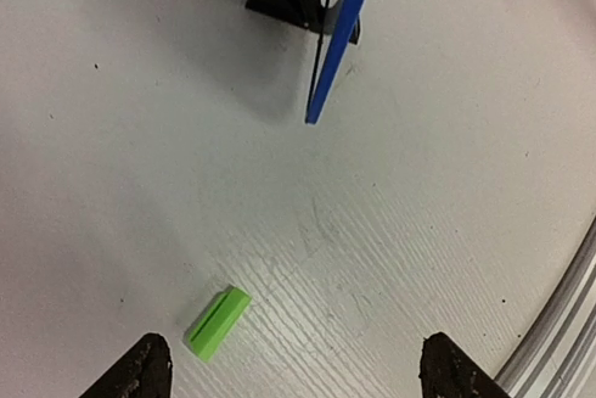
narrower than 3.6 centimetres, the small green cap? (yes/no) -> yes
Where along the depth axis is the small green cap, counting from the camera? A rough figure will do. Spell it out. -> nineteen centimetres
